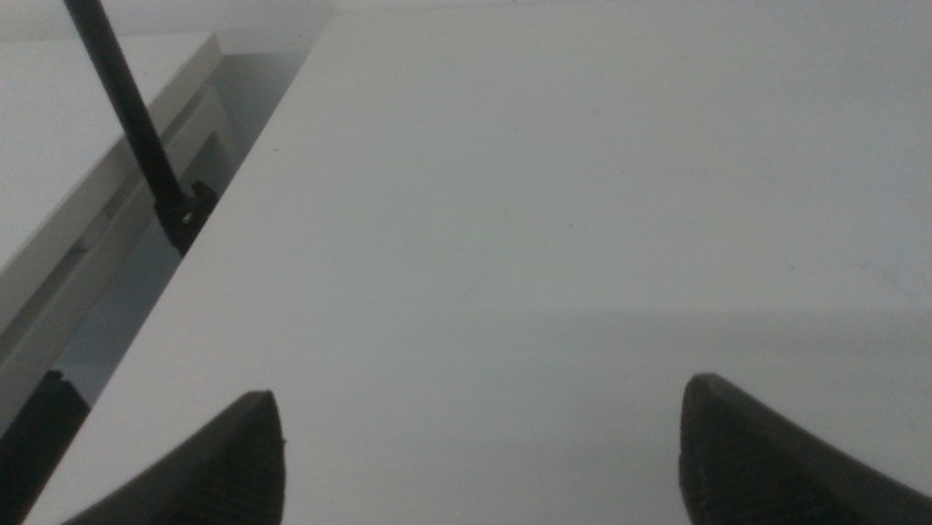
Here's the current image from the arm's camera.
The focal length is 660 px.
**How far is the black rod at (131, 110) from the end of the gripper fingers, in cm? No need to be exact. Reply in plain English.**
The black rod at (131, 110) is located 40 cm from the end effector's fingertips.

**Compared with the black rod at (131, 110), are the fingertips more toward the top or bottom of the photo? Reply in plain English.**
The fingertips are closer to the bottom edge than the black rod at (131, 110).

